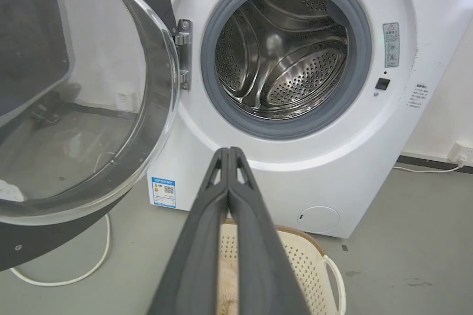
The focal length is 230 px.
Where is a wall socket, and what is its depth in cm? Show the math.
Position in the image: (463, 147)
Edge pixels: (452, 147), (471, 159)
Size in pixels = sqrt((471 - 452)^2 + (159 - 147)^2) = 22 px
Real size: about 10.4 cm
Distance = focal length * real size / size in pixels = 230 * 10.4 / 22 = 108.7 cm
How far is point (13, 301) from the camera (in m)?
0.459
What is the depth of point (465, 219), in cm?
81.9
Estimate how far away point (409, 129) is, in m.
0.470
